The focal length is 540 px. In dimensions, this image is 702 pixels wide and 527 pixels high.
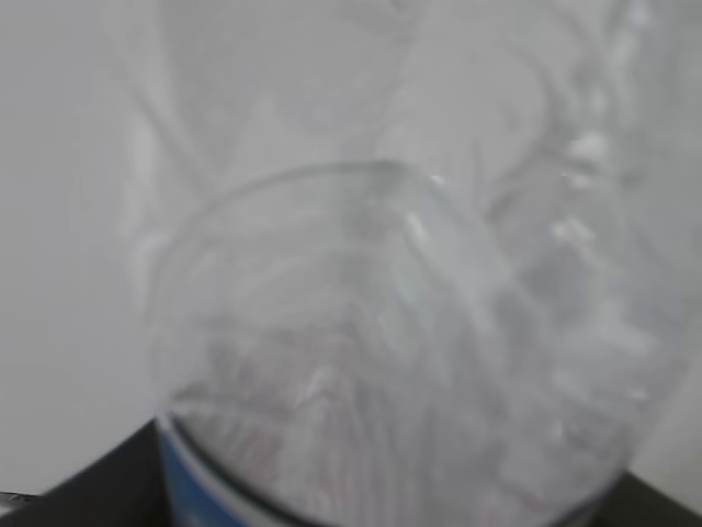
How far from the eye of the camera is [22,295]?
9.05 inches

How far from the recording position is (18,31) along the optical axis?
0.754ft

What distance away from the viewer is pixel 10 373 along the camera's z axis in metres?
0.230

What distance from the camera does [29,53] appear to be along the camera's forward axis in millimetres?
231

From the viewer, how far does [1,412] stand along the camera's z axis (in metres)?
0.230

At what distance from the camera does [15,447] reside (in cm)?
23.0

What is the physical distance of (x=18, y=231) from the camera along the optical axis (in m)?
0.230

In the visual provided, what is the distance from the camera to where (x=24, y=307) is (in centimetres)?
23.0

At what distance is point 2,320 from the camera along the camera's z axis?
0.229m
